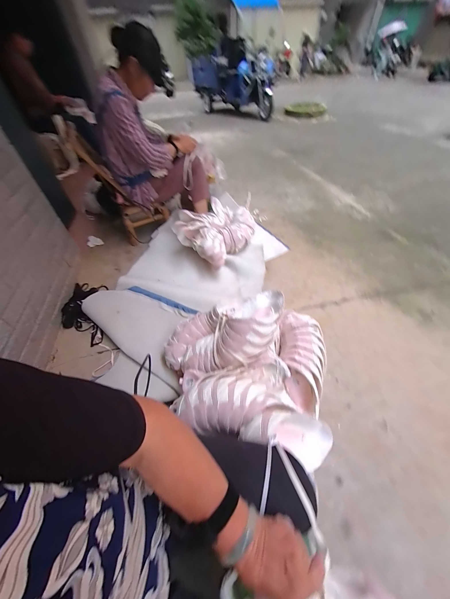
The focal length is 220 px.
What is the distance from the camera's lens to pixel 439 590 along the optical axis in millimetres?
525

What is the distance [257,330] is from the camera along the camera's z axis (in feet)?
2.145

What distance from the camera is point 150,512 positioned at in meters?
0.287

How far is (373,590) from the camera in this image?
0.300 metres

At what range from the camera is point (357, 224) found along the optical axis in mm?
1537

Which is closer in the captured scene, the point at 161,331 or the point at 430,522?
the point at 430,522

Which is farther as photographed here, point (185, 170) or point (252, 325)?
point (185, 170)

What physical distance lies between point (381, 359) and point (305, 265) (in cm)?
62.3

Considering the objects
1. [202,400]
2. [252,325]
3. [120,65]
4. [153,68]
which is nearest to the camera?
[202,400]

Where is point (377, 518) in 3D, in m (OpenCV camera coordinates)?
(0.428, 0.615, 0.617)

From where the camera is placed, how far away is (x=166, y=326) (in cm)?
104.6

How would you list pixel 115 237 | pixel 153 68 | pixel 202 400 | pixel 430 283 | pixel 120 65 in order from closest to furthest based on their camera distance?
1. pixel 202 400
2. pixel 120 65
3. pixel 153 68
4. pixel 430 283
5. pixel 115 237

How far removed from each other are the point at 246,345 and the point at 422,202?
2234mm

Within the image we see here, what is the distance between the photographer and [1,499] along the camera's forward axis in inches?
5.23

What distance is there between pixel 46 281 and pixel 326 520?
4.368ft

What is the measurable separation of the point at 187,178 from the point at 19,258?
91.4 cm

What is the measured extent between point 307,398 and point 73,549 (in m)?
0.730

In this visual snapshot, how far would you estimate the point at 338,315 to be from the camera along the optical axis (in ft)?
3.449

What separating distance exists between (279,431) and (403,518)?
0.452m

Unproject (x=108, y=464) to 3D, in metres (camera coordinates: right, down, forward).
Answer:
(-0.122, 0.173, 0.230)

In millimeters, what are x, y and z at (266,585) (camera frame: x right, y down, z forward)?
(48, 334, 256)

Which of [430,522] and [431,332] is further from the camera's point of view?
[431,332]

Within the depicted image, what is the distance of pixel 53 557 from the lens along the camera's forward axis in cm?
15.3
